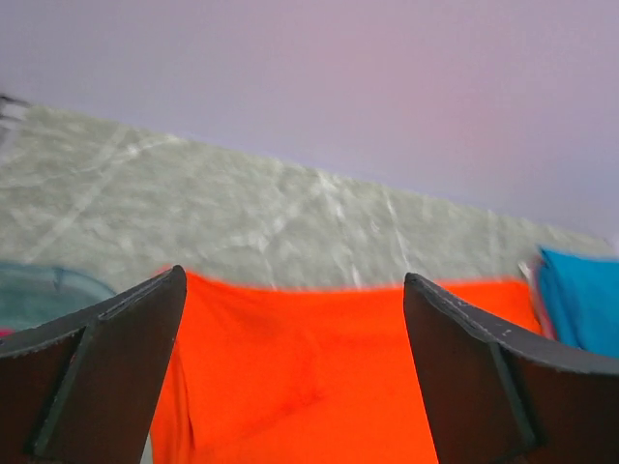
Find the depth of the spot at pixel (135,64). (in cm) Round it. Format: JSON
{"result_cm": 45}
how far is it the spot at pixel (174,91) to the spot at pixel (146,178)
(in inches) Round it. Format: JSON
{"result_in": 5}
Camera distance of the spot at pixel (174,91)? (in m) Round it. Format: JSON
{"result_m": 0.49}
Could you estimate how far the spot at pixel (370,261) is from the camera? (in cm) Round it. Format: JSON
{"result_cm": 57}
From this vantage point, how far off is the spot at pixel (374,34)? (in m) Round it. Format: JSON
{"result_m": 0.42}
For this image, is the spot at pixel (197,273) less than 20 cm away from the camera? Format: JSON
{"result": false}
